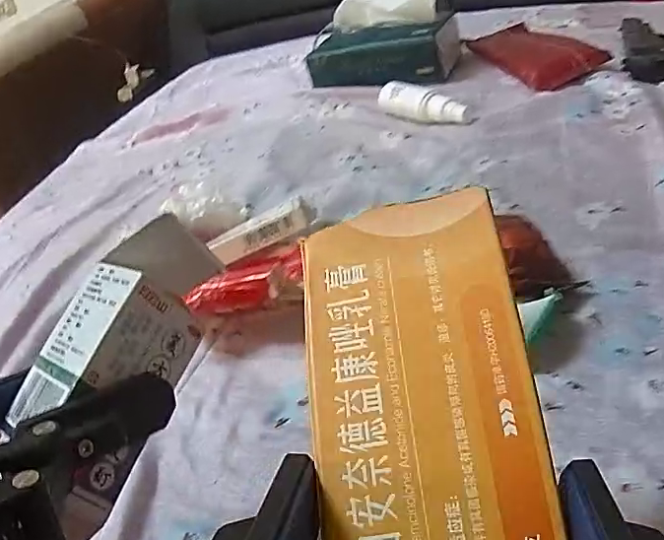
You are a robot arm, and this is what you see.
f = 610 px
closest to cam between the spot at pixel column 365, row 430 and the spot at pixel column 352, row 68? spot at pixel column 365, row 430
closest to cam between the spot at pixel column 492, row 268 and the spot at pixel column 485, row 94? spot at pixel column 492, row 268
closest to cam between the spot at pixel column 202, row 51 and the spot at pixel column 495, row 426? spot at pixel column 495, row 426
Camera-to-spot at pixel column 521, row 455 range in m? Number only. 0.10
